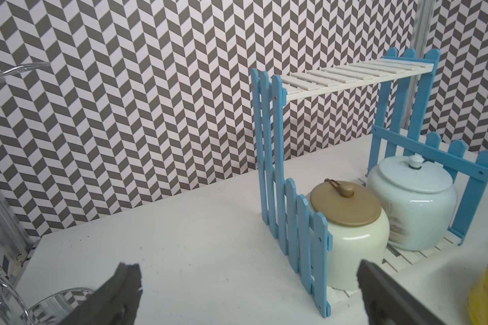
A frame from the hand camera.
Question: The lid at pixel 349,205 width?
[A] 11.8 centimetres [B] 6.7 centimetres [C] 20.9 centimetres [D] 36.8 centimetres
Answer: B

